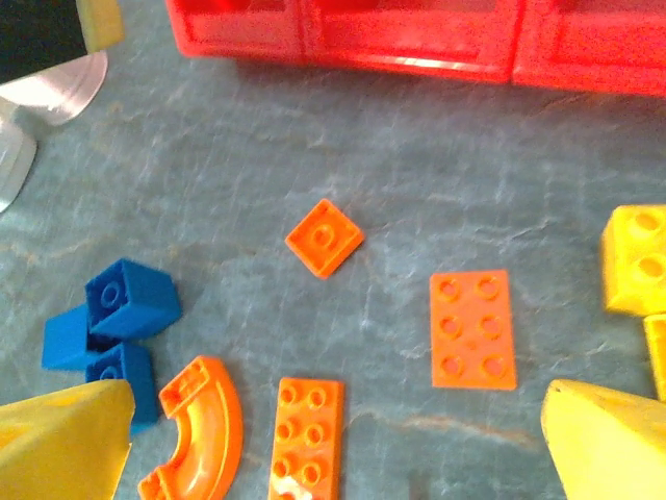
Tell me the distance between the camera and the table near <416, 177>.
~223 millimeters.
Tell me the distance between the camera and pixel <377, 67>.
~224 millimeters.
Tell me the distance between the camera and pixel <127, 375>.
~230 millimeters.
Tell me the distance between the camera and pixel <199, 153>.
~301 millimeters.
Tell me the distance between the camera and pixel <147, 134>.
~335 millimeters.
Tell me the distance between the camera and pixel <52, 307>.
~311 millimeters.
